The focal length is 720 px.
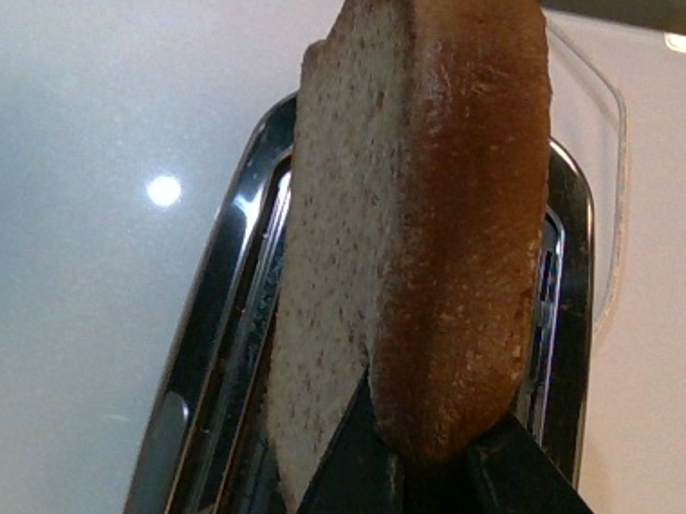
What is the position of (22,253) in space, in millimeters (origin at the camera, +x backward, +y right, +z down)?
(-479, -211, -3)

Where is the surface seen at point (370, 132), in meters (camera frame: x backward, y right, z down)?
(-0.110, 0.004, -0.019)

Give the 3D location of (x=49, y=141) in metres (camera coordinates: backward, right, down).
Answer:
(-0.511, -0.208, -0.082)

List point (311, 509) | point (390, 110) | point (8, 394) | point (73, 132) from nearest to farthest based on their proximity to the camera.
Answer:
point (311, 509)
point (390, 110)
point (8, 394)
point (73, 132)

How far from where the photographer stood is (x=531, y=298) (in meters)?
0.08

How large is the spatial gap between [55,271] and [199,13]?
0.23 m

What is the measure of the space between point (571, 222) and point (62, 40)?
0.42 meters

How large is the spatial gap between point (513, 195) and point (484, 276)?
1.0cm

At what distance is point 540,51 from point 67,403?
16.72 inches

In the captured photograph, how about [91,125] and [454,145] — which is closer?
[454,145]

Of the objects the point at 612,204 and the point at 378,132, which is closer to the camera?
the point at 378,132

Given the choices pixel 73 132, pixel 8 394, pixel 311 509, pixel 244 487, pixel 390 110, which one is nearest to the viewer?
pixel 311 509

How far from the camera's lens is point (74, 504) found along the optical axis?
42.8cm

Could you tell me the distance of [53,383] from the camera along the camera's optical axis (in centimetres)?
45.1

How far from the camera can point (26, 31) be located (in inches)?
21.48

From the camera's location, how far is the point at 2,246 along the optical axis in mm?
481

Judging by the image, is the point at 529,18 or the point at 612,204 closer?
the point at 529,18

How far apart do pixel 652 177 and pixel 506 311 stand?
19.85 inches

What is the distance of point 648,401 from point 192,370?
33.2cm

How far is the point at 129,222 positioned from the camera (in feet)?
1.61

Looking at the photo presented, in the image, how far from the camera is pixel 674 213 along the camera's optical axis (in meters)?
0.52

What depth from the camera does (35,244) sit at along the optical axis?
1.583 ft

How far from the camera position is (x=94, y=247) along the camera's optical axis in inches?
19.04
